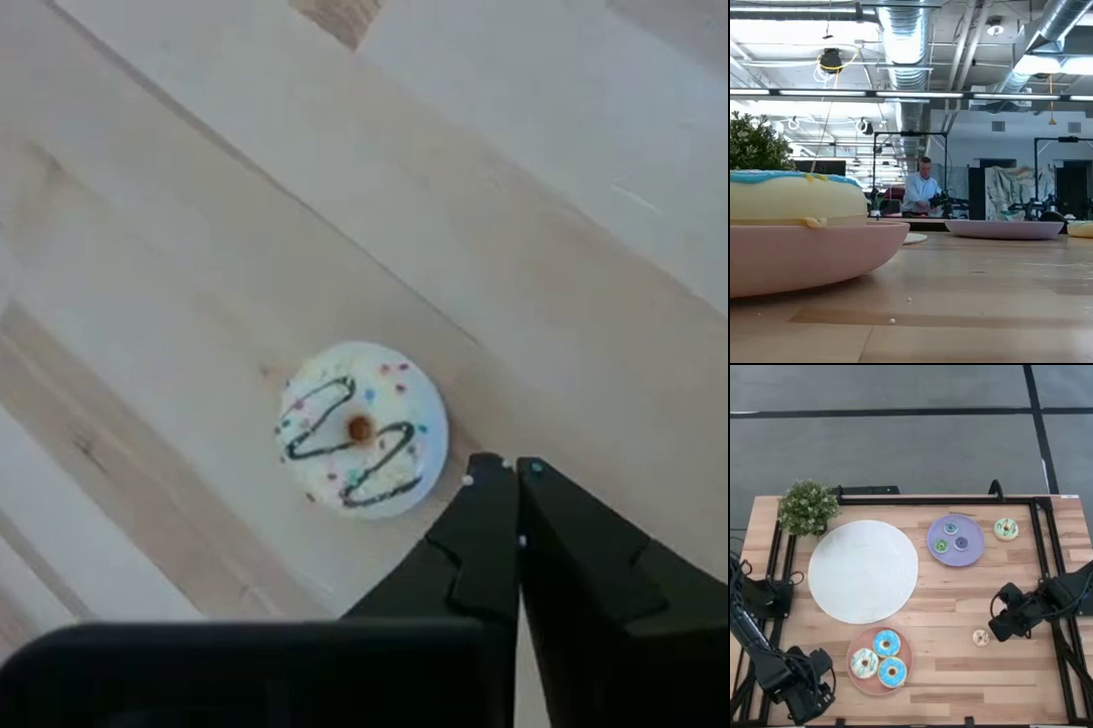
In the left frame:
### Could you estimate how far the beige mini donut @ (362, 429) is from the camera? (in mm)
178 millimetres

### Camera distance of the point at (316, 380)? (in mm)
183 millimetres

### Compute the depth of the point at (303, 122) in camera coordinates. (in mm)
198 millimetres

